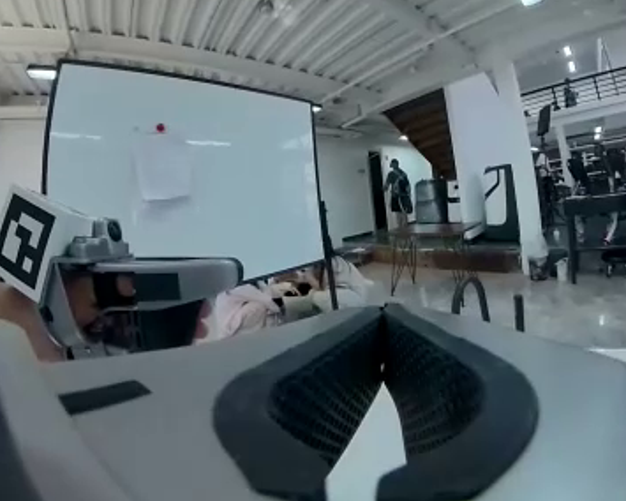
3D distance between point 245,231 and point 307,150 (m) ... 0.54
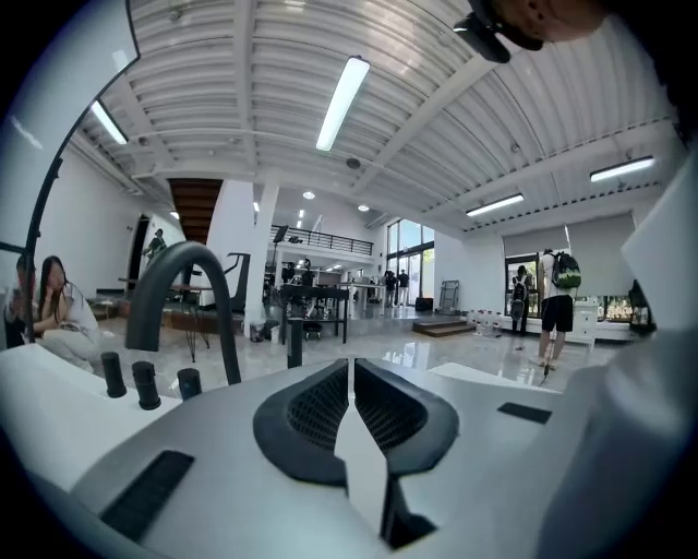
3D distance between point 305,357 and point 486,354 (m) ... 2.66
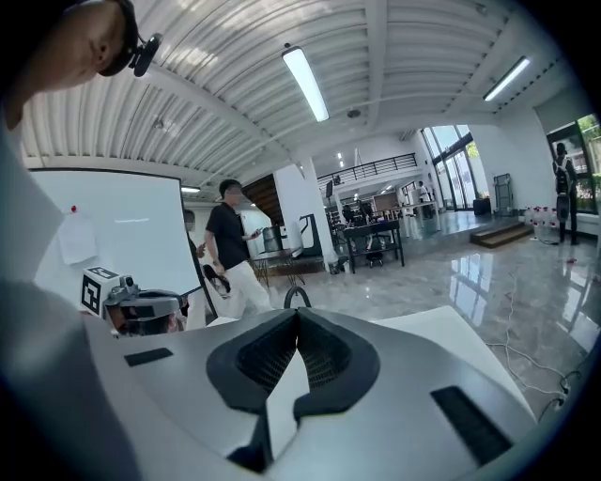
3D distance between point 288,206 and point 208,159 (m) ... 2.20
